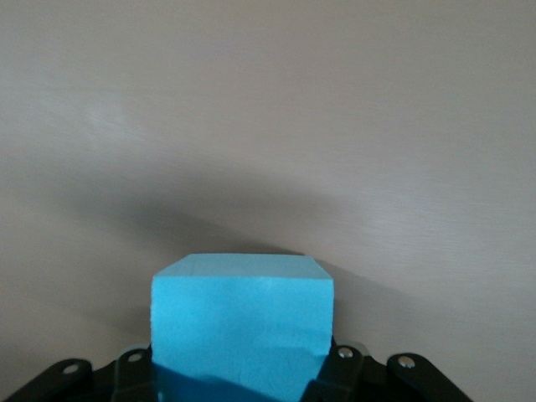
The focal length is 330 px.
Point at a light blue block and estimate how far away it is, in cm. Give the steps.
Position in the image: (243, 322)
Endpoints: (152, 327), (332, 327)
Size in pixels = 332 - 152 = 180 px
Physical size ≈ 6.1 cm
Distance = focal length · physical size / size in pixels = 330 · 6.1 / 180 = 11.2 cm
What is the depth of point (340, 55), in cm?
17.6
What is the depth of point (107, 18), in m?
0.190
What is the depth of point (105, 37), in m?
0.190
